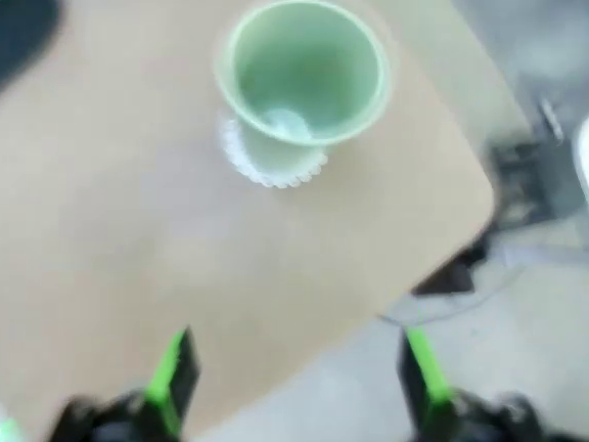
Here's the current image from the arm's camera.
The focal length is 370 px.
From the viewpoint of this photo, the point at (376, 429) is 121.6 centimeters away.
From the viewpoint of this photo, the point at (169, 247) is 31.8 centimeters away.
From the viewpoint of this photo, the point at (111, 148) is 31.1 centimeters away.
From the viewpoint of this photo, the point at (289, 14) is 19.4 centimeters away.
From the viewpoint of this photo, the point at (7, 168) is 29.3 centimeters away.
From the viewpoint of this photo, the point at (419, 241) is 35.2 centimeters away.
